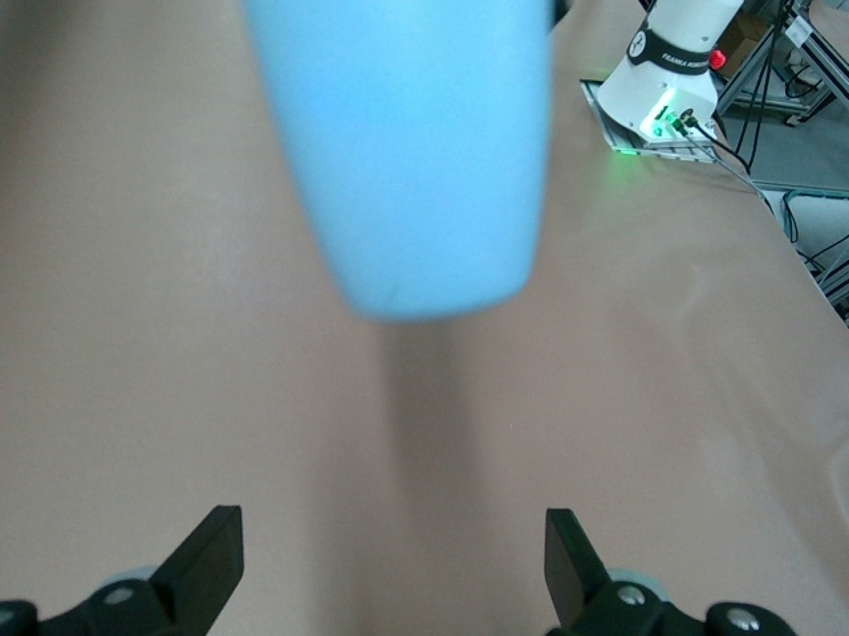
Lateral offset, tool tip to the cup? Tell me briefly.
Looks like 0.6 cm to the right.
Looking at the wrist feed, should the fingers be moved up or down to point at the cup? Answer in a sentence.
The gripper should go up.
